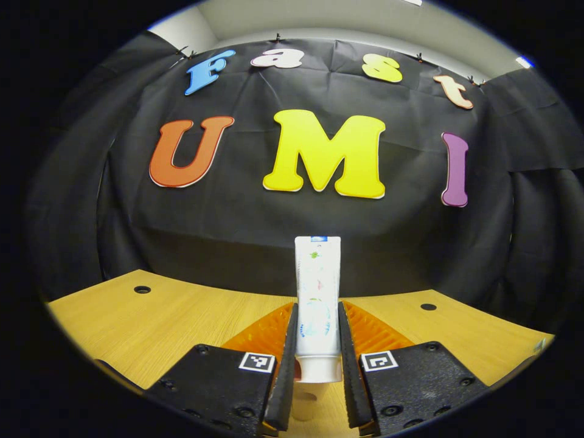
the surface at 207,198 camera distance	51.7 centimeters
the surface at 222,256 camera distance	51.8 centimeters
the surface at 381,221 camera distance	51.0 centimeters
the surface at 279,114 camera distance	53.0 centimeters
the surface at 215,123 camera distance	53.2 centimeters
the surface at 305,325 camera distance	10.4 centimeters
